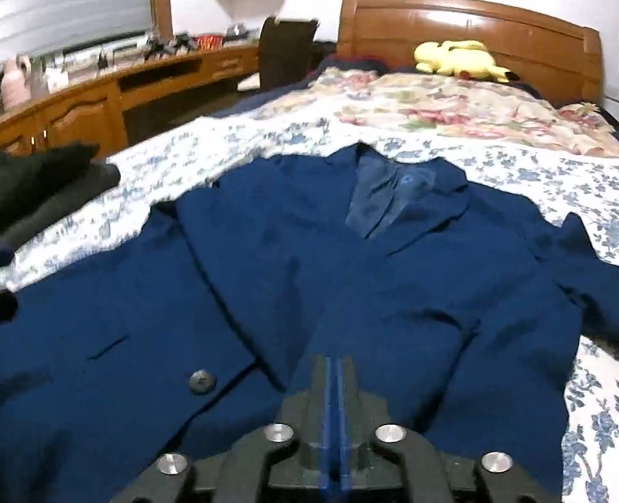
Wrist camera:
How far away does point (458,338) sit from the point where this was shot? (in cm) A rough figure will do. Point (458,338) sits about 20cm away.
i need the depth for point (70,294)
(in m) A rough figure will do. The depth is 0.28m.
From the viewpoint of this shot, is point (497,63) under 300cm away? yes
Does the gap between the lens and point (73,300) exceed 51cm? no
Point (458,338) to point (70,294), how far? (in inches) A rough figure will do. About 13in apart.
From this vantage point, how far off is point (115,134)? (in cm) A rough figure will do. It's about 120cm away.
